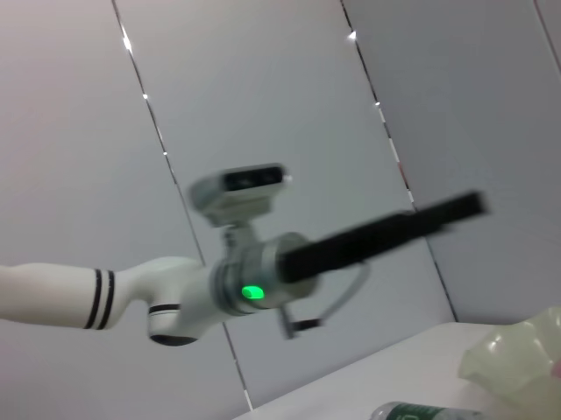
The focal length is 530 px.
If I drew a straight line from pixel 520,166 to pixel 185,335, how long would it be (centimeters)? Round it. 49 centimeters.
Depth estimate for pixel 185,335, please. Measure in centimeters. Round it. 55 centimeters.
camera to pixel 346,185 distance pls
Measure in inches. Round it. 38 inches.
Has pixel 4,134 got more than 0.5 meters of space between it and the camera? Yes.
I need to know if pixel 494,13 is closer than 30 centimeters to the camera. No.
